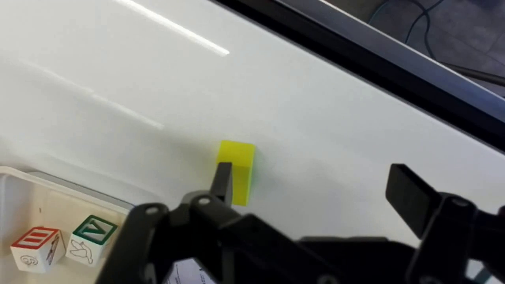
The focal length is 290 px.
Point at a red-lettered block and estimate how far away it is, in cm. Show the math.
Position in the image: (37, 249)
Endpoints: (26, 233), (52, 266)
Span in pixels = sqrt((52 - 26)^2 + (266 - 233)^2) = 42 px
True span: about 4.2 cm
Depth = focal length * true span / span in pixels = 290 * 4.2 / 42 = 29.0 cm
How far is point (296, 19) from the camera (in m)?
0.251
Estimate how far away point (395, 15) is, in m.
1.094
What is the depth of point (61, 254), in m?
0.306
